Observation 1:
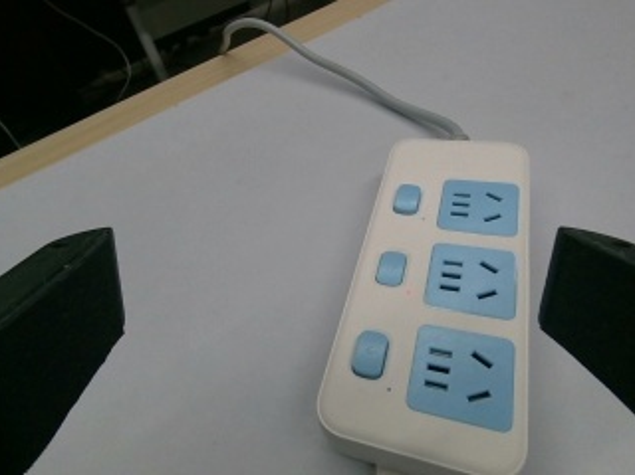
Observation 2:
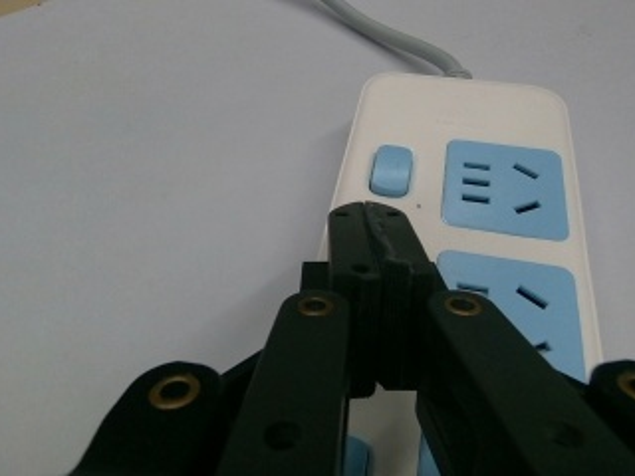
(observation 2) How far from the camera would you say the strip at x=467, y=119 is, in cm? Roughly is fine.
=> 14
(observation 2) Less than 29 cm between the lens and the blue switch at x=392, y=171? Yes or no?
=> Yes.
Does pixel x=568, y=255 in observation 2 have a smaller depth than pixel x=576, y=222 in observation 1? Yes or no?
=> Yes.
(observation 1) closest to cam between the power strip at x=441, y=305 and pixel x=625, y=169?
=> power strip at x=441, y=305
